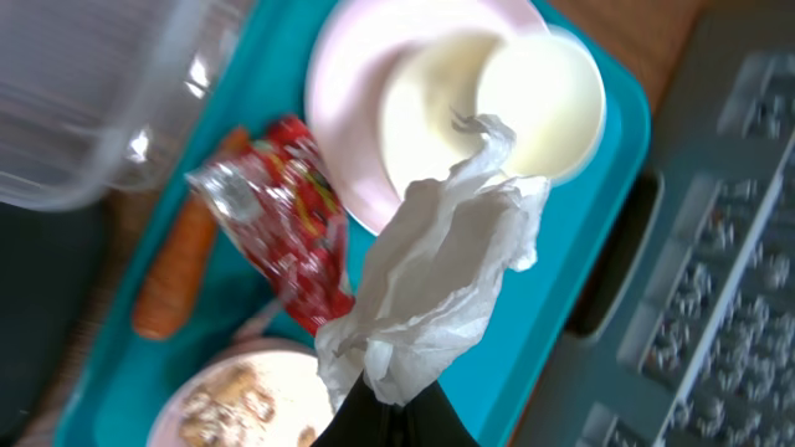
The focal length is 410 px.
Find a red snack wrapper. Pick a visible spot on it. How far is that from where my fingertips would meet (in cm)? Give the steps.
Where the fingertips would meet: at (394, 367), depth ≈ 9.5 cm
Red snack wrapper: at (266, 191), depth ≈ 22.9 cm
Ahead = object depth - fingertip depth = 22.9 - 9.5 = 13.4 cm
Right of the fingertips ≈ -7.4 cm
Down from the fingertips ≈ -5.2 cm
Straight-line distance = √(ahead² + right² + down²) = √(13.4² + (-7.4)² + (-5.2)²) = 16.2 cm
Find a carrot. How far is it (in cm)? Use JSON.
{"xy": [172, 283], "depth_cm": 21.7}
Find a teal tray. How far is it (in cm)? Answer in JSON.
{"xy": [139, 368], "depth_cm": 24.2}
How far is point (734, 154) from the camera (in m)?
0.284
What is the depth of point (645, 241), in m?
0.317
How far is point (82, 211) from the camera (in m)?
0.221
